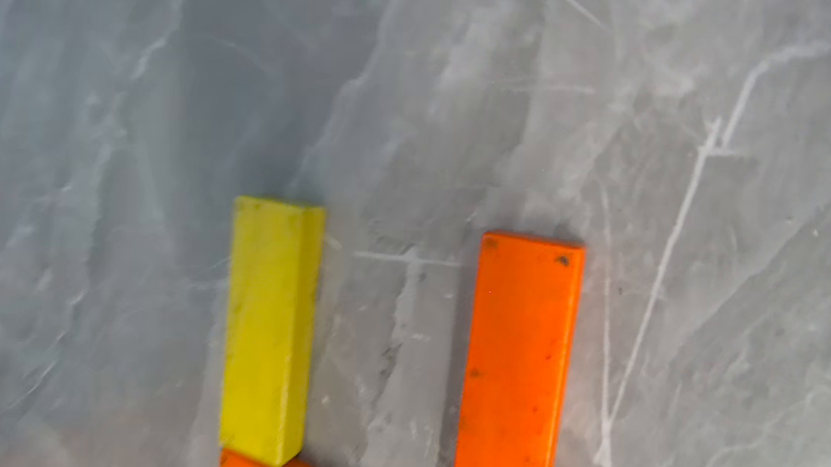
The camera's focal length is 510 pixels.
Query: would the yellow plank at (273, 229) be more than 2 inches across
Return a boolean.
Result: false
Query: How big is the yellow plank at (273, 229) along its longest side? Measure in inches. A rough figure will do. Number only.
Result: 4
Query: Camera distance of the yellow plank at (273, 229)? Measure in inches. A rough figure will do. Number only.
Result: 7
